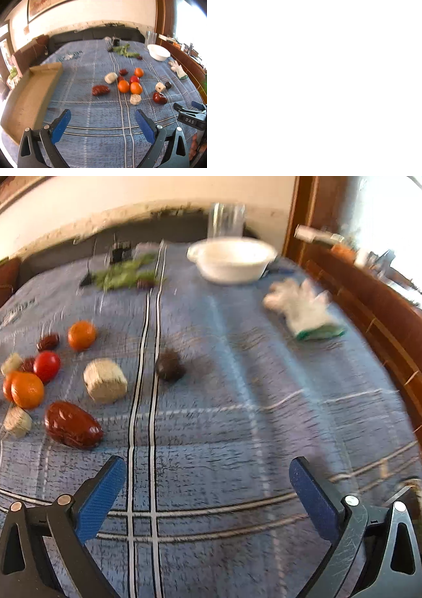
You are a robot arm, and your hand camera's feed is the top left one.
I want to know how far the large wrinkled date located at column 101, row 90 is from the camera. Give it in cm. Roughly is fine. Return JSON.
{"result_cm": 19}
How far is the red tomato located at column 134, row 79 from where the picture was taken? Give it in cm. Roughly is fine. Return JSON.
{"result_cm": 21}
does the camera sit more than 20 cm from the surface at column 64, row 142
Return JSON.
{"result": false}
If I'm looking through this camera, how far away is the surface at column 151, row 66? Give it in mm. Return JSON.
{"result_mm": 299}
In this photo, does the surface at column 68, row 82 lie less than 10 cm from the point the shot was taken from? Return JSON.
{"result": false}
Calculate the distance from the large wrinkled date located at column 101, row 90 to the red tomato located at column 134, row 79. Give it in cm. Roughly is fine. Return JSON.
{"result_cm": 10}
